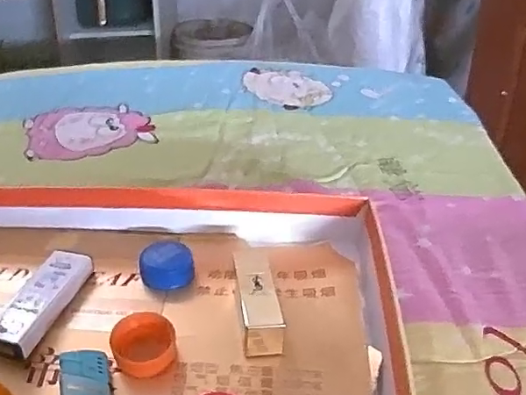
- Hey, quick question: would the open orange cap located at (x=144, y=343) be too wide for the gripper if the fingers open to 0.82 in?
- yep
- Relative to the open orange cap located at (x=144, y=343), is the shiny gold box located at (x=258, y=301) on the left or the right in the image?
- right
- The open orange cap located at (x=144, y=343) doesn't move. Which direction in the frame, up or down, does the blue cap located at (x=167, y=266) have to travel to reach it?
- down
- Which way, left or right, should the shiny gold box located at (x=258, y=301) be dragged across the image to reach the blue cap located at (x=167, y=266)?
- left
